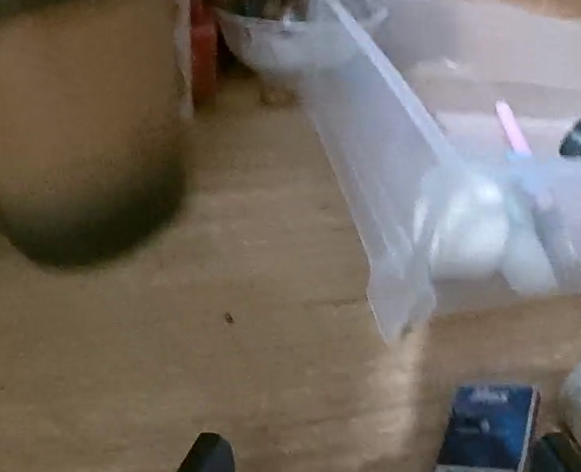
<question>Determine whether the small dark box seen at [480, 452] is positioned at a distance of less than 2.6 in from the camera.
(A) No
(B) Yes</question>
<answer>A</answer>
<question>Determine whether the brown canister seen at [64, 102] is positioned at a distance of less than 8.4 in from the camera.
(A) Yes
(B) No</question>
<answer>A</answer>
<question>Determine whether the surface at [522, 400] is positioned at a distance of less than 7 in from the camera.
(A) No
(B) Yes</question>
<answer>B</answer>
